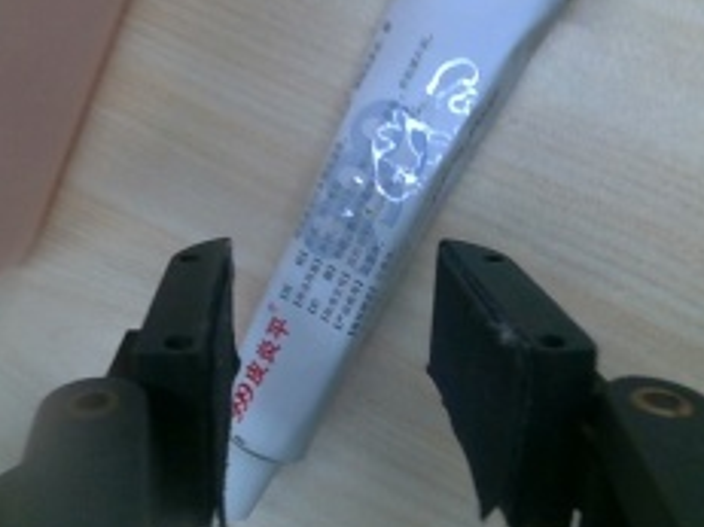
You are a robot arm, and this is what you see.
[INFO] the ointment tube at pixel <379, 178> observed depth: 0.131 m.
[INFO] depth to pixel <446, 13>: 0.129 m.
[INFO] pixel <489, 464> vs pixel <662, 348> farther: Pixel <662, 348>.
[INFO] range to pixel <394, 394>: 0.147 m.
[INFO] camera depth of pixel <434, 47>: 0.130 m.
